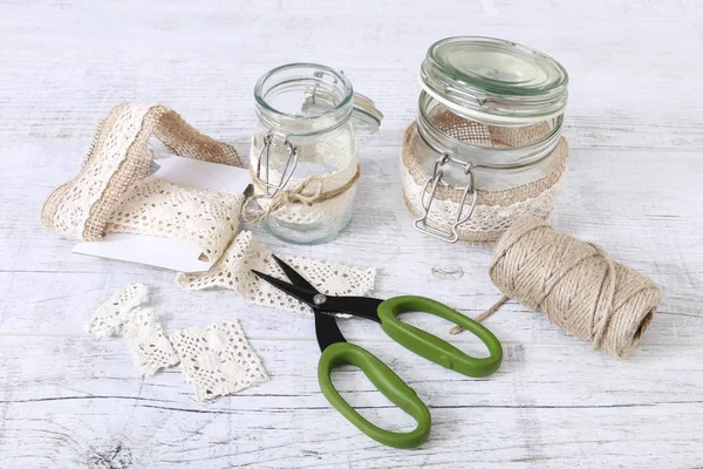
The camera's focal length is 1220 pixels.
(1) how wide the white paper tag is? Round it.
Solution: 0.10 m
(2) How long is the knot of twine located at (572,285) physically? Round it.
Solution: 0.10 m
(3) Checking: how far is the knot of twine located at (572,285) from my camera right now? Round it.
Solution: 0.73 m
